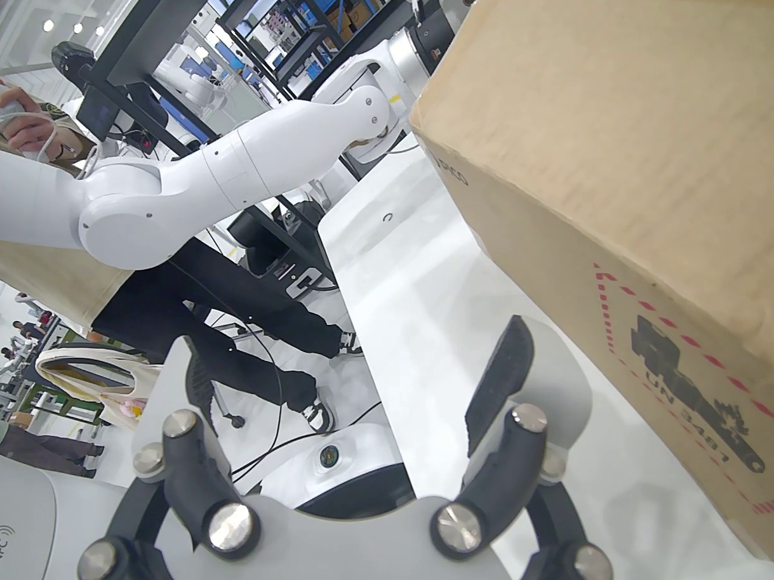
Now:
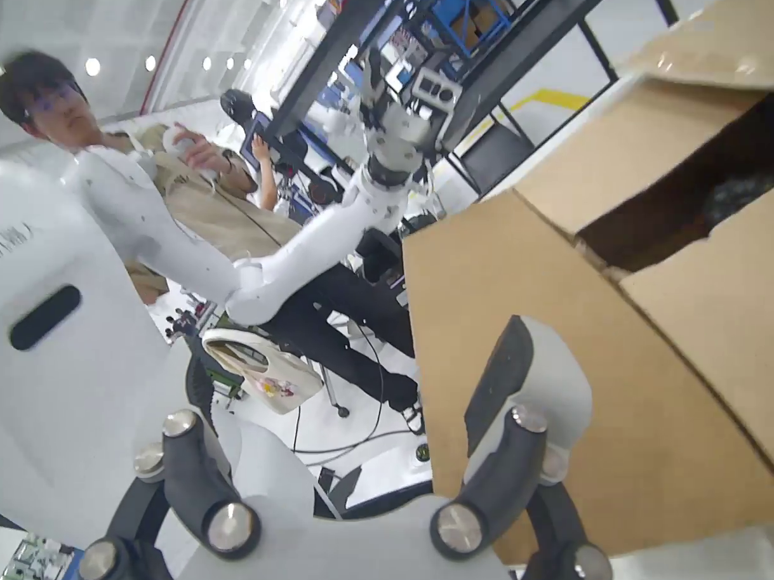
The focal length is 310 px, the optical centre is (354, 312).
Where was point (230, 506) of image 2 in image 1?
on the gripper
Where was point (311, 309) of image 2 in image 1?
[183, 306]
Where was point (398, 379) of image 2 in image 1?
[295, 377]
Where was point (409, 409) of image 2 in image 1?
[310, 407]
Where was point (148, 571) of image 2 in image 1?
on the gripper
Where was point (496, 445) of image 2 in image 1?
on the gripper
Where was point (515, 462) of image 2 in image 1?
on the gripper
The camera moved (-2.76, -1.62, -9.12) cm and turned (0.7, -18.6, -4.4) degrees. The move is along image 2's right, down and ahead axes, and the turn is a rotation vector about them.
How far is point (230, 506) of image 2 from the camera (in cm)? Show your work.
In image 1: it moves with the camera, so can't triangulate
Depth by eye ≈ 5.8 cm
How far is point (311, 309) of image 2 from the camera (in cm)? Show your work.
In image 1: (183, 306)
Lens distortion: small
Without the rotation = (183, 306) rotated by (-0.7, 18.6, 4.4) degrees = (298, 302)
Shift in x = 298 - 311 = -13 px
Pixels from centre = 298 - 354 = -56 px
Depth = (focal length * move right - pixels from centre * move ahead) / shift = (310 * (-2.76) - (-56) * (-9.12)) / (-13) = (-855.6 - 510.72) / (-13) = -1366.32 / (-13) = 105.1 cm
